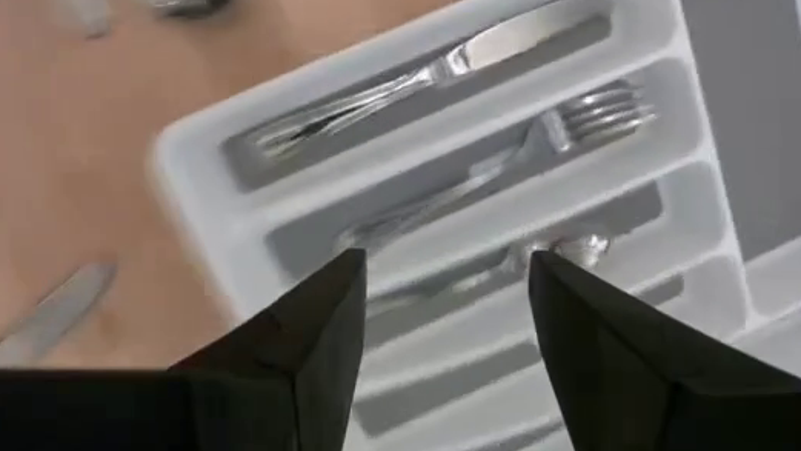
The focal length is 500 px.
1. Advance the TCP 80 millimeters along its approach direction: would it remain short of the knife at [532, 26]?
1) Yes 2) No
1)
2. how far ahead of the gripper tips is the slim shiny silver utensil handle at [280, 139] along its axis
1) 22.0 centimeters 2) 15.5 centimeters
2)
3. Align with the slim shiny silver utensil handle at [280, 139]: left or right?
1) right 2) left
2)
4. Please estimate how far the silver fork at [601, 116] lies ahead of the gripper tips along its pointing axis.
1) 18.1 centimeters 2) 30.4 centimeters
1)
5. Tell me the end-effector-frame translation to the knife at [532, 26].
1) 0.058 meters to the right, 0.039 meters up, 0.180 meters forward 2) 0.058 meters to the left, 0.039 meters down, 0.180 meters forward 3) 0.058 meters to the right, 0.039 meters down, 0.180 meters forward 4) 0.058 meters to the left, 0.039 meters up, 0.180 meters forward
1)
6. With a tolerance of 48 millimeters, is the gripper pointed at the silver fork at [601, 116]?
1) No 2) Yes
1)
